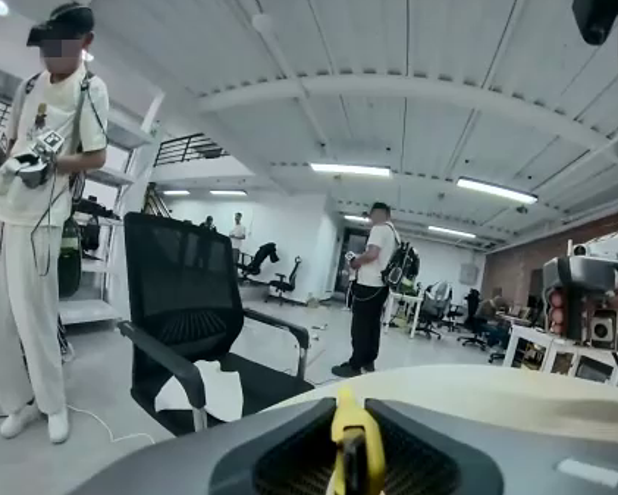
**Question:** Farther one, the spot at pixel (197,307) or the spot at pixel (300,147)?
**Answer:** spot at pixel (300,147)

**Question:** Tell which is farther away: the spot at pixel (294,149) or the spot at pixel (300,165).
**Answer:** spot at pixel (300,165)

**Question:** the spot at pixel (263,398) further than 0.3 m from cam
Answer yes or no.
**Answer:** yes

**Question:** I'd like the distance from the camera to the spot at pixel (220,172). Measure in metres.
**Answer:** 4.94

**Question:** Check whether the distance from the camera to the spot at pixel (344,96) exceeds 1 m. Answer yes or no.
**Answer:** yes

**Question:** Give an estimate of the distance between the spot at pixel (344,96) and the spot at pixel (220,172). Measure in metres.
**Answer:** 3.46

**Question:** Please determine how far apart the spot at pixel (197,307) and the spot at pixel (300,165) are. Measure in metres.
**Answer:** 4.13

